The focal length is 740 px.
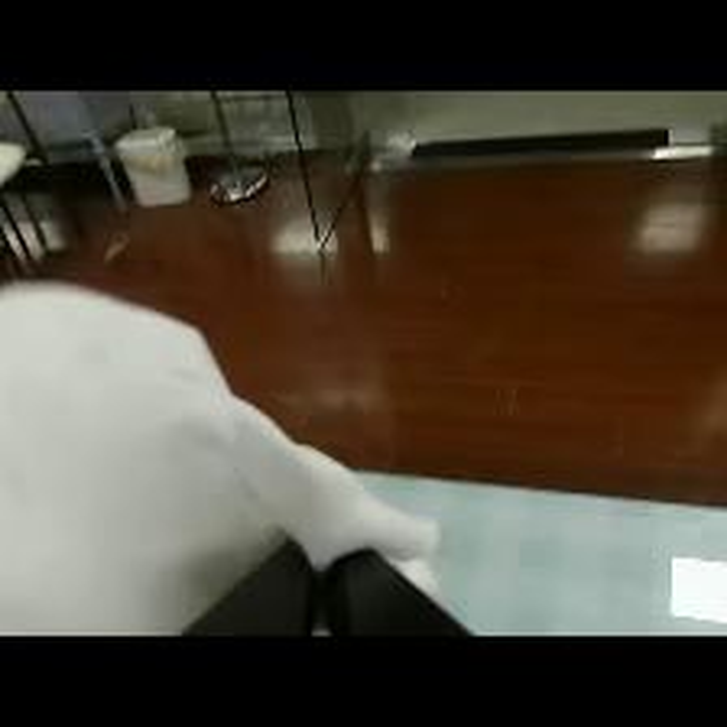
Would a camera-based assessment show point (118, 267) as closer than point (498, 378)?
No

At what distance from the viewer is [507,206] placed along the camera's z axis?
229.3 cm

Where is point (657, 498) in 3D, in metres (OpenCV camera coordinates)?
(0.650, 0.178, 1.420)

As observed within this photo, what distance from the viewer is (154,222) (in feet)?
8.497

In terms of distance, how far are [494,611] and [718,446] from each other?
1.053 m

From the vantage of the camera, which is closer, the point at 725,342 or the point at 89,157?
the point at 725,342

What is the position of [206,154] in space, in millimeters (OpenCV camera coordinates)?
(-410, -940, 2787)

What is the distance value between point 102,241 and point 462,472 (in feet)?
5.255

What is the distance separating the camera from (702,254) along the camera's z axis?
1.966 meters

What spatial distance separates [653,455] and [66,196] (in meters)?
2.297

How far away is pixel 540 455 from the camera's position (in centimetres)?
154.1

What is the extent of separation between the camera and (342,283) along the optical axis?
2133 mm

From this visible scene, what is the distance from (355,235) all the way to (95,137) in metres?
0.954

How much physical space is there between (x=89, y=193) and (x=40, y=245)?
31.9cm

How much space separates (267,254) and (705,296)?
1222mm

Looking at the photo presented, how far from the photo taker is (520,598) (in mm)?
672

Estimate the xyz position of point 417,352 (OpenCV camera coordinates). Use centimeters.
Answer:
(25.3, -13.2, 185.6)

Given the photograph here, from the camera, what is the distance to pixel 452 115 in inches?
101.59

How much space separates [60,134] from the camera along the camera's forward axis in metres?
2.434

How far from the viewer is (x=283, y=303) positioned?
2.102 meters
